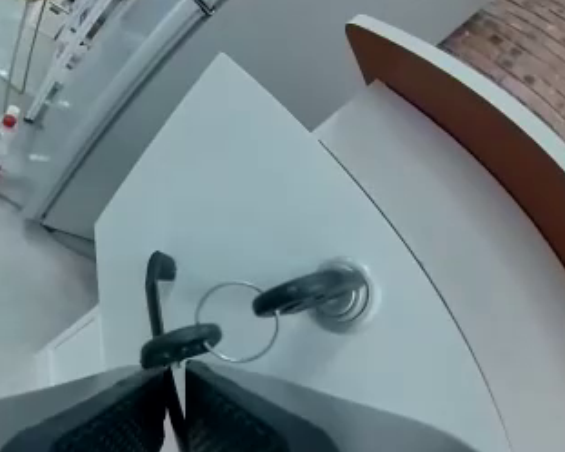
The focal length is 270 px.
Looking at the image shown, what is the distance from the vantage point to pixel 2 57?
27.29 inches

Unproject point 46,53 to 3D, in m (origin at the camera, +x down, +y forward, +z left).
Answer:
(-1.074, 1.043, 1.283)

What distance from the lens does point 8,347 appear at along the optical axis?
0.34m

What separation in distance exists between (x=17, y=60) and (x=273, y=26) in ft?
4.34

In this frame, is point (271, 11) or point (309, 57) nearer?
point (271, 11)

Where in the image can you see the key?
(311, 294)

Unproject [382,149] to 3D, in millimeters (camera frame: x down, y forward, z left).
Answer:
(-59, 226, -81)

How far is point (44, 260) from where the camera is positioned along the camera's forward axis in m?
0.52

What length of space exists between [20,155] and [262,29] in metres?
0.82

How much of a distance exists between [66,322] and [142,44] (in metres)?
0.64

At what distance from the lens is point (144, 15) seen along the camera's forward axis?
429 millimetres

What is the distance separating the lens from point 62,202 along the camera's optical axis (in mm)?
524

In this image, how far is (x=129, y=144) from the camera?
1.698 ft

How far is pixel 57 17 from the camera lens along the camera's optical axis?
3.811 ft

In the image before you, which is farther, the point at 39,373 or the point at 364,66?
the point at 39,373

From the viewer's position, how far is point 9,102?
25.25 inches

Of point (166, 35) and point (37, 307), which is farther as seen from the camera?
point (37, 307)

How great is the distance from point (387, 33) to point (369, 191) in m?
0.12
